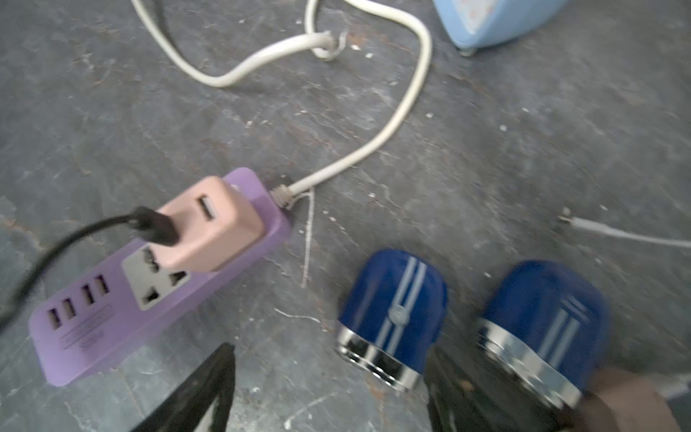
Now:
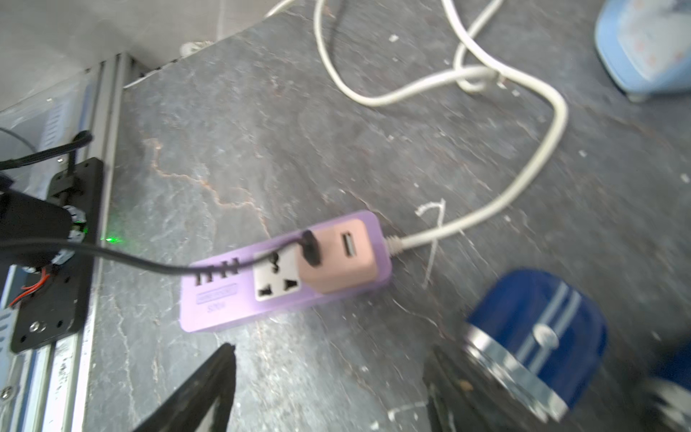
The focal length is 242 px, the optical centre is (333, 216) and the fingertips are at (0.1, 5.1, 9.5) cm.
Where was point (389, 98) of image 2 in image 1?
[240, 71]
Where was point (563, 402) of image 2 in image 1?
[415, 372]
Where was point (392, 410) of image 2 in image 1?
[287, 419]
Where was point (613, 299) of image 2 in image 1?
[458, 251]
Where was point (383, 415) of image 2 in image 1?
[280, 428]
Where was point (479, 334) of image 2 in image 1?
[346, 330]
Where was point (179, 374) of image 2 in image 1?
out of view
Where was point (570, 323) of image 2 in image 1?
[418, 295]
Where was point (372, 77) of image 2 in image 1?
[217, 46]
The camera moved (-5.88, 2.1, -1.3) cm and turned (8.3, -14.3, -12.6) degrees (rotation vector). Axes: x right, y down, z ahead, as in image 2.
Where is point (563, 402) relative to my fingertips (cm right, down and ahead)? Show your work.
In image 1: (415, 372)
Lens distortion: small
With the camera's turn undone = (415, 372) rotated by (-8.3, 14.3, 12.6) degrees = (454, 477)
Disparity in x = 454 − 563 = -109 px
Pixels from centre = 454 − 333 = 121 px
Depth = (focal length × move right − pixels from centre × move ahead) ÷ disparity = (242 × (-5.88) − 121 × (-1.3)) ÷ (-109) = (-1422.96 − (-157.3)) ÷ (-109) = -1265.66 ÷ (-109) = 11.6 cm
Right of the camera ≈ 11.1 cm
Down from the camera ≈ 8.3 cm
Offset = (right, down, depth) − fingertips = (11.1, 8.3, 11.6) − (0.1, 5.1, 9.5) = (11.0, 3.2, 2.1) cm
If I closed now, would that point be between the fingertips? no
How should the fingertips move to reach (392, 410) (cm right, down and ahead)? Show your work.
In image 1: (287, 419)
Lens distortion: small
With the camera's turn undone = (287, 419) rotated by (-8.3, 14.3, 12.6) degrees = (294, 466)
Disparity in x = 294 − 392 = -98 px
Pixels from centre = 294 − 333 = -39 px
Depth = (focal length × move right − pixels from centre × move ahead) ÷ disparity = (242 × (-5.88) − (-39) × (-1.3)) ÷ (-98) = (-1422.96 − 50.7) ÷ (-98) = -1473.66 ÷ (-98) = 15.0 cm
Right of the camera ≈ 3.7 cm
Down from the camera ≈ 11.2 cm
Offset = (right, down, depth) − fingertips = (3.7, 11.2, 15.0) − (0.1, 5.1, 9.5) = (3.6, 6.1, 5.5) cm
If I closed now, would that point be between the fingertips? no
